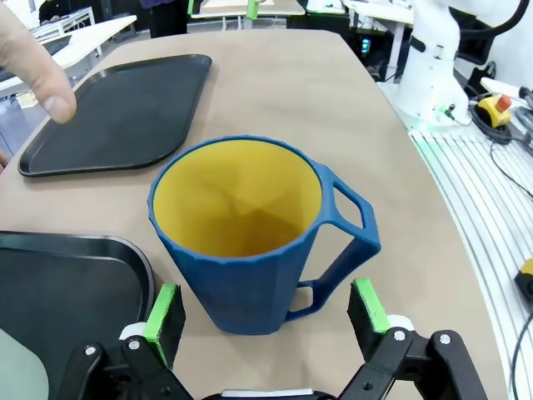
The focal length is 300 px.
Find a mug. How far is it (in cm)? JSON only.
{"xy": [239, 206], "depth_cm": 18.3}
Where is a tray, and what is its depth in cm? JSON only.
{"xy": [132, 121], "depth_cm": 38.9}
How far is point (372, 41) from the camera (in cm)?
210.7
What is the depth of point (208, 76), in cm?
48.6
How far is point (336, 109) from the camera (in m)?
0.40
